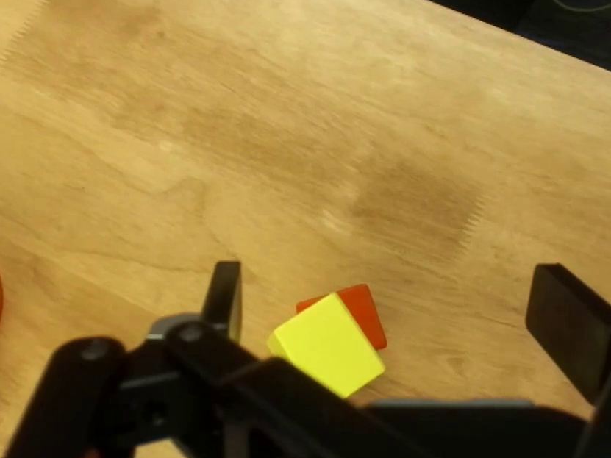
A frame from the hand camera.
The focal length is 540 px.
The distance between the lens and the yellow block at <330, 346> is 19.6 centimetres.
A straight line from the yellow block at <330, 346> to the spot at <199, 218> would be 11.0 centimetres long.
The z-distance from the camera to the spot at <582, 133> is 28.9 centimetres.
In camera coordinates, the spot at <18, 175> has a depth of 27.6 centimetres.
